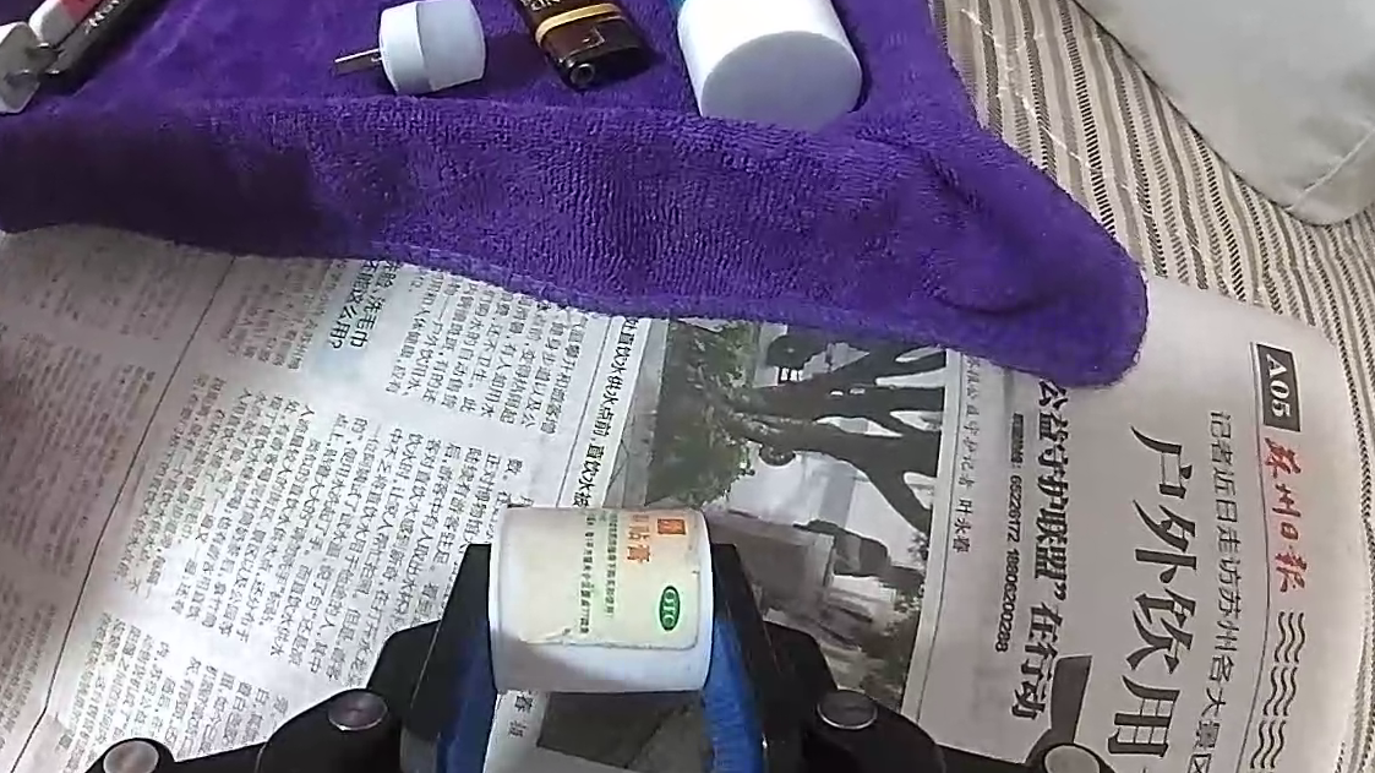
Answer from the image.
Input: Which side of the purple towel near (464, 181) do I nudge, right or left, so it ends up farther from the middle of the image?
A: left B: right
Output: B
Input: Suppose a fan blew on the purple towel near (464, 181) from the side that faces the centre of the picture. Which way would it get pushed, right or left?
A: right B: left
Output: B
